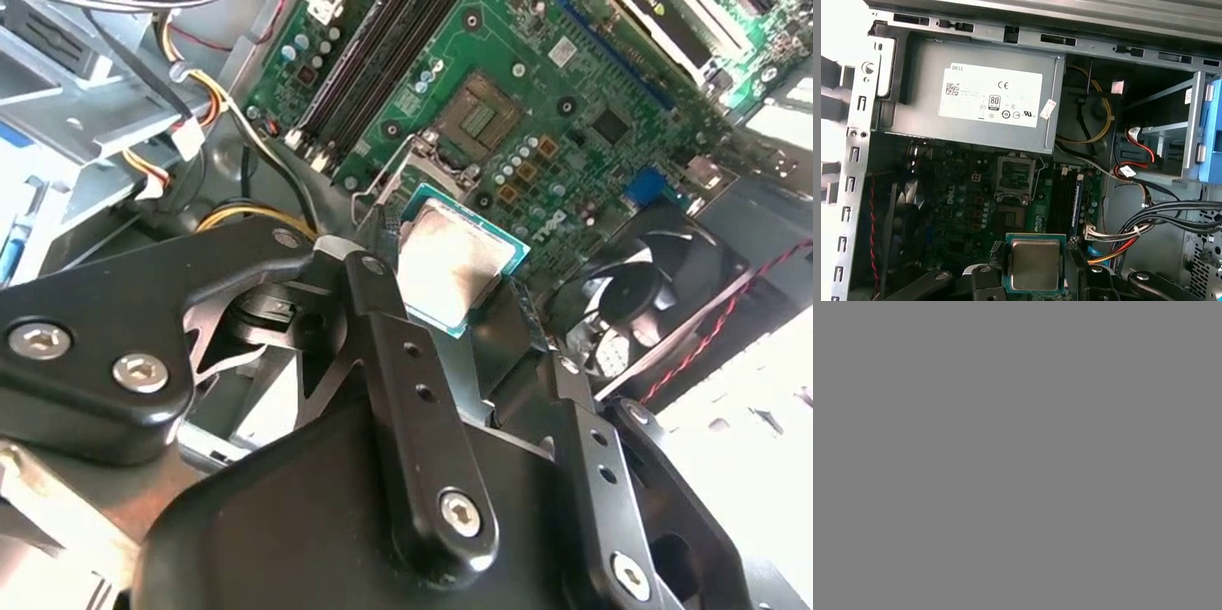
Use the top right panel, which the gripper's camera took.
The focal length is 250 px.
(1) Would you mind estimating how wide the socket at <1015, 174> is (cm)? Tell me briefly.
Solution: The socket at <1015, 174>: about 5.0 centimeters.
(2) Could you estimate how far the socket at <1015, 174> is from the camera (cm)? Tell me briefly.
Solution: 34.0 centimeters, roughly.
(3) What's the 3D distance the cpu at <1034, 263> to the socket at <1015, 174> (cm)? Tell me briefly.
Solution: 19.3 centimeters or so.
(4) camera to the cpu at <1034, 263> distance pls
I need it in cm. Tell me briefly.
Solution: About 15.1 centimeters.
